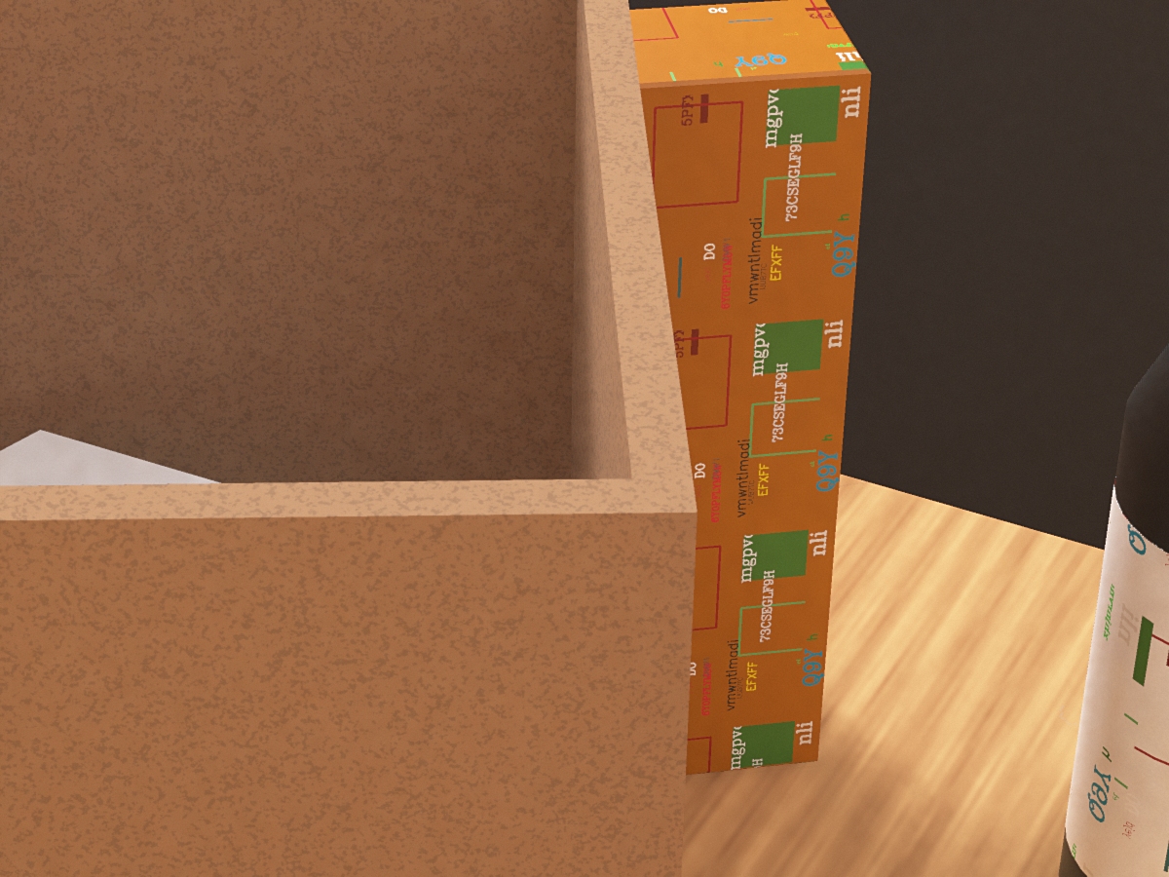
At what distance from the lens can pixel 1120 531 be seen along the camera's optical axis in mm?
554

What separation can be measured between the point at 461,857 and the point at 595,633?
4.3 centimetres

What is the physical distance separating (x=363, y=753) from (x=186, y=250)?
0.650 ft

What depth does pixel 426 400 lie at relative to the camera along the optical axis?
56.5cm

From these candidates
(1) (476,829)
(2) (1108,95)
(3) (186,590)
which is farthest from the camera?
(2) (1108,95)

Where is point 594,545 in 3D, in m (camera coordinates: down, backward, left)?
(0.014, -0.353, -0.001)

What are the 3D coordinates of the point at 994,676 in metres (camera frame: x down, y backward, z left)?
(0.060, -0.681, -0.103)

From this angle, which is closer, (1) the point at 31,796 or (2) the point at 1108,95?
(1) the point at 31,796

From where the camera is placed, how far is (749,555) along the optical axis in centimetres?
61.4

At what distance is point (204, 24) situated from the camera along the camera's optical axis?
517mm

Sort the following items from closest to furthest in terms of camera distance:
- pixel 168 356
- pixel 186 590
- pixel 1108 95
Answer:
pixel 186 590, pixel 168 356, pixel 1108 95

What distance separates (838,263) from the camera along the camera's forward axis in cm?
57.6

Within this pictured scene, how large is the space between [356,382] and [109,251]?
0.058 m

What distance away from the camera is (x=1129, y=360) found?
3.491 feet

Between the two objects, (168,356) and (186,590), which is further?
(168,356)

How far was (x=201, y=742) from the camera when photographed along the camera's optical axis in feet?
1.206

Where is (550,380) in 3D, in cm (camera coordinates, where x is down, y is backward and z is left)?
(-1.2, -56.4, 0.7)

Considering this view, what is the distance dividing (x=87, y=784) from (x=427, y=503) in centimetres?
6.5

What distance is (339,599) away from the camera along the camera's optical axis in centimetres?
35.6

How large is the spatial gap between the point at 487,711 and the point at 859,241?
0.750 meters

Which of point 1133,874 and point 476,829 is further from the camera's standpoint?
point 1133,874

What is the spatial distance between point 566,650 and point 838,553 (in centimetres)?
37.0

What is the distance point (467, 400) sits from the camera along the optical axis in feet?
1.856
